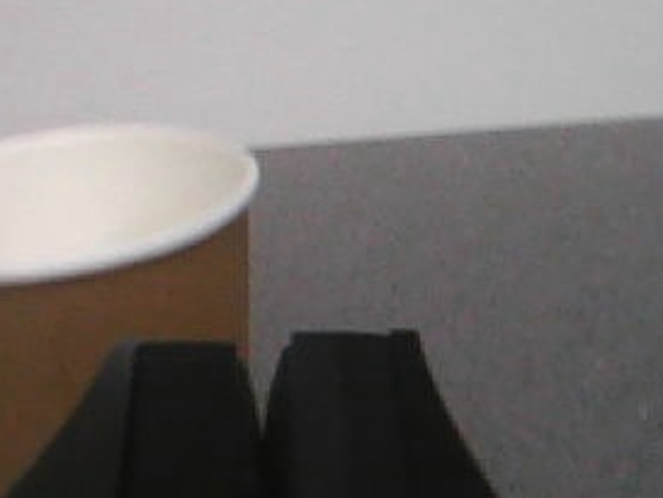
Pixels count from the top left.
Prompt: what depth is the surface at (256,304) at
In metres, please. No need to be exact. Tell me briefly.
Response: The depth of the surface at (256,304) is 0.51 metres.

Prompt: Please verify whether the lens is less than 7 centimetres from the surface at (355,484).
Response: Nope

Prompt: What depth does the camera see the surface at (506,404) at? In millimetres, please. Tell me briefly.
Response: Along the camera's viewing axis, the surface at (506,404) is 425 millimetres out.

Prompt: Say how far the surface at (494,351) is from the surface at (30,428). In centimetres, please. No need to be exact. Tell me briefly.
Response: The Euclidean distance from the surface at (494,351) to the surface at (30,428) measures 25 centimetres.

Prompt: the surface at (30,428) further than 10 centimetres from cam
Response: Yep

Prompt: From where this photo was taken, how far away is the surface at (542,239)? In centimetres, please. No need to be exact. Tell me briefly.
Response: From the viewpoint of this photo, the surface at (542,239) is 55 centimetres away.

